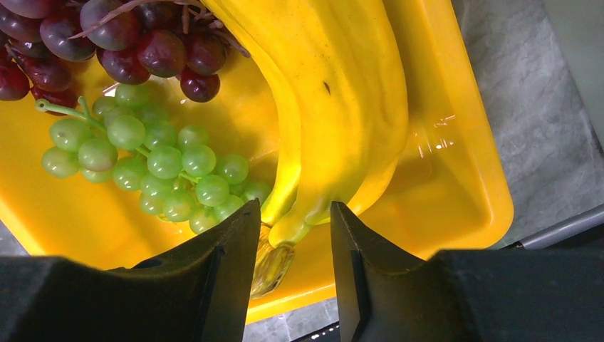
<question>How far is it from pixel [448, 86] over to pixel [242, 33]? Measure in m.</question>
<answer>0.084 m</answer>
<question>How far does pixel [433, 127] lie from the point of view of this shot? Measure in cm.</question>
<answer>17.8 cm</answer>
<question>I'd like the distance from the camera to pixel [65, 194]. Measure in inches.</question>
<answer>7.5 in</answer>
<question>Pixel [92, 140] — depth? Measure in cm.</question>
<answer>17.0 cm</answer>
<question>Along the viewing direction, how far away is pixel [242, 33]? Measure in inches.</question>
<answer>4.4 in</answer>
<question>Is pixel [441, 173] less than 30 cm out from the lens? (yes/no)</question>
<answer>Yes</answer>
